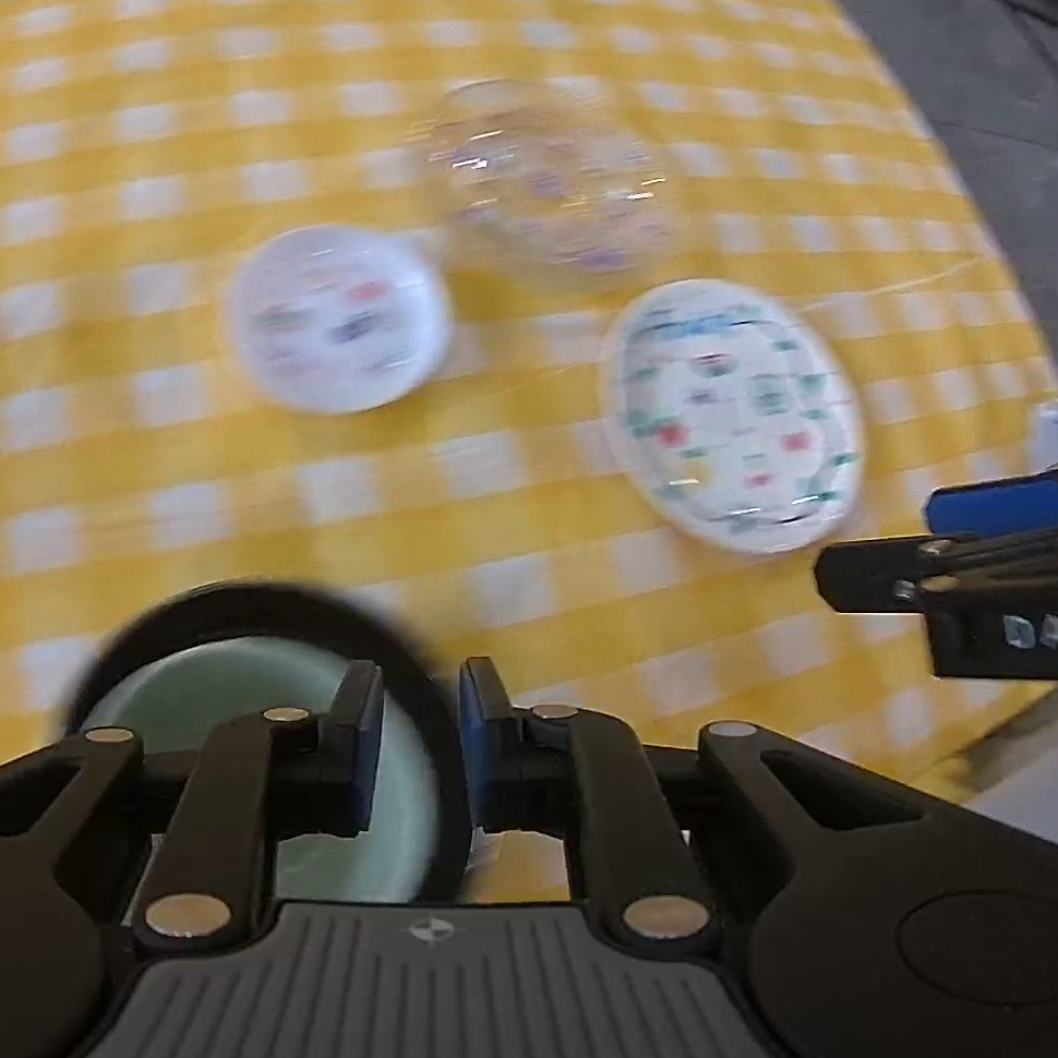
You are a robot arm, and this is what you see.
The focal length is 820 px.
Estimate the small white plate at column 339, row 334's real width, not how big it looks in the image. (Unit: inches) 3.9 in
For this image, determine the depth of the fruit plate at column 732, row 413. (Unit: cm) 38.9 cm
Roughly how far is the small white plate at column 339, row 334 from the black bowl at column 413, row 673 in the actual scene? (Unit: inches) 7.4 in
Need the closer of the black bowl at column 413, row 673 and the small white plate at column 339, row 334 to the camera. the black bowl
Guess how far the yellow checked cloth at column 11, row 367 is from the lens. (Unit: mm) 335 mm
